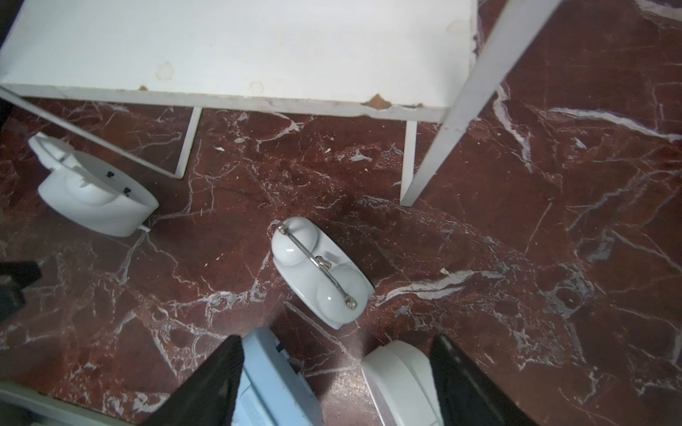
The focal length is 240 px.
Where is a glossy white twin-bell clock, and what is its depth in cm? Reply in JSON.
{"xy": [318, 271], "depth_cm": 17.4}
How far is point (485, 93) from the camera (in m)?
0.093
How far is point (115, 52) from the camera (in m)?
0.145
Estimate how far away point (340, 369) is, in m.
0.239
